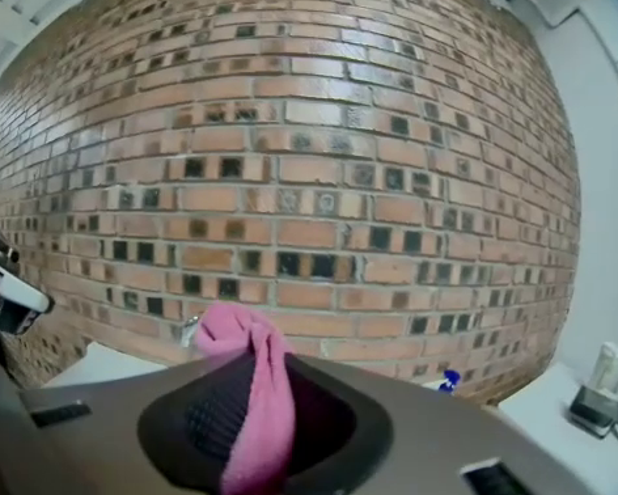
Along the viewing direction, how far away is pixel 295,88?
Answer: 35.0 centimetres
What distance separates pixel 244,153 from pixel 403,312?
Answer: 48.2 centimetres
Pixel 225,156 nearer to the lens than pixel 403,312? (yes/no)
Answer: yes
Pixel 199,135 closer than pixel 405,156? (yes/no)
Answer: yes
Depth reading at pixel 244,153?
Answer: 35.0 centimetres
how far pixel 159,286 from pixel 295,88
Answer: 52.2 centimetres
At what distance from the camera does pixel 159,286 appear?
Answer: 35.3 centimetres
